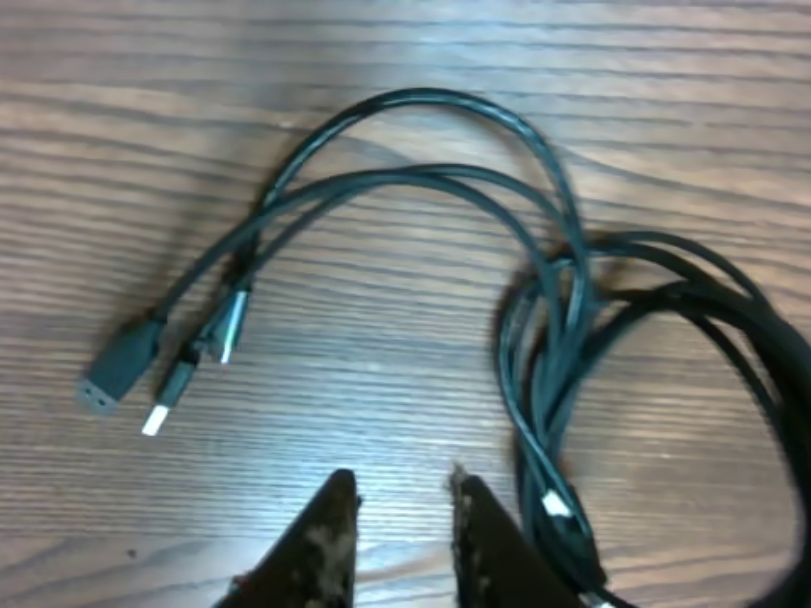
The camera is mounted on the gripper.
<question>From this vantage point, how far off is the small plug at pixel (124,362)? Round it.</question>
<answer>Somewhere near 18 centimetres.</answer>
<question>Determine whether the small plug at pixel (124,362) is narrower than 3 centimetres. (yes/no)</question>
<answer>yes</answer>
